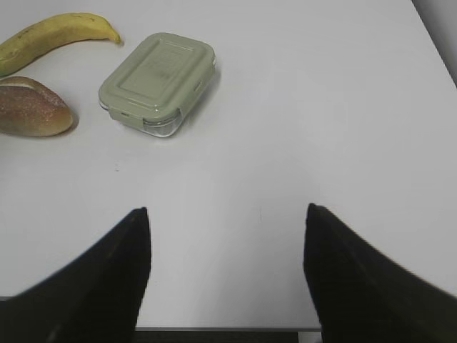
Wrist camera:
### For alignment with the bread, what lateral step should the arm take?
left: 21cm

